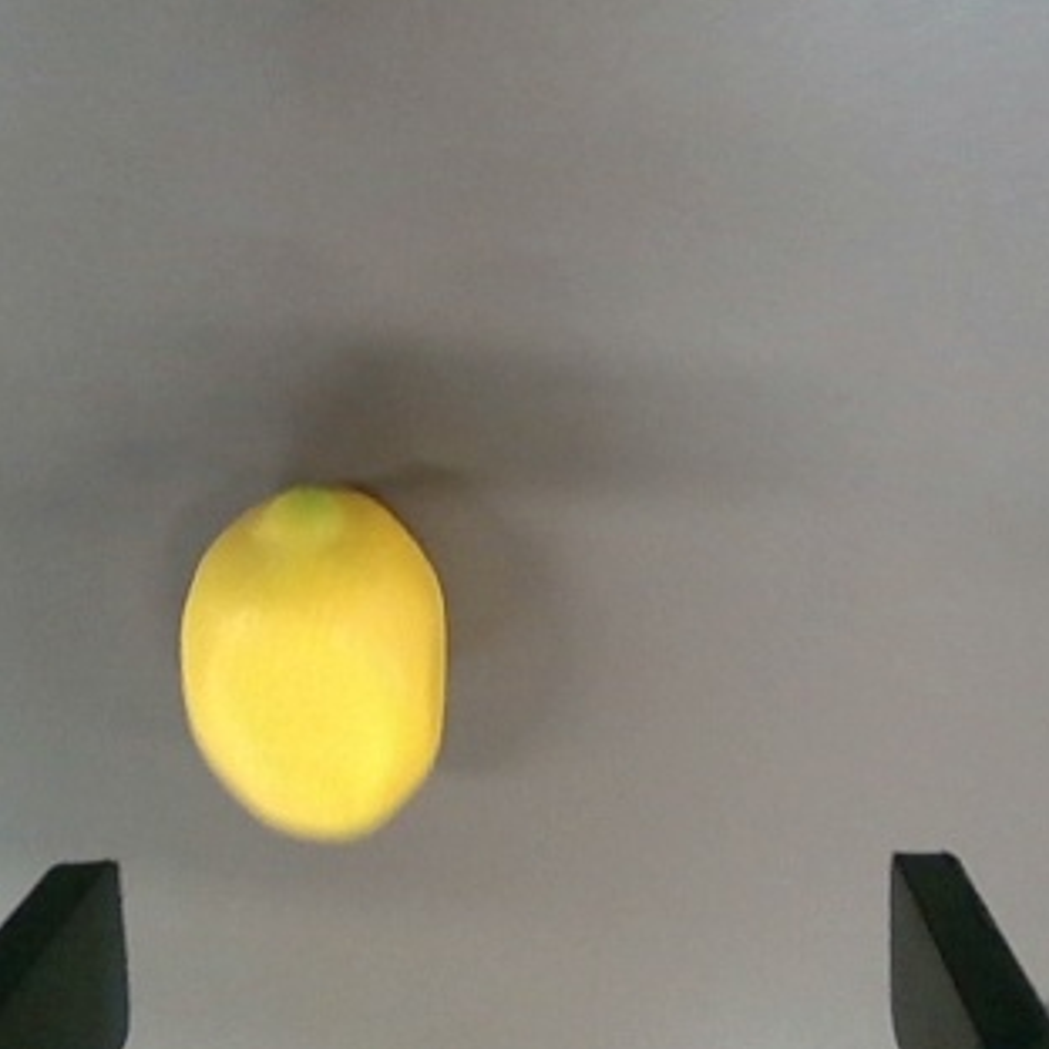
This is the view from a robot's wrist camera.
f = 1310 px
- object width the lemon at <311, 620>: 6 centimeters
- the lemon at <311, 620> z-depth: 30 centimeters
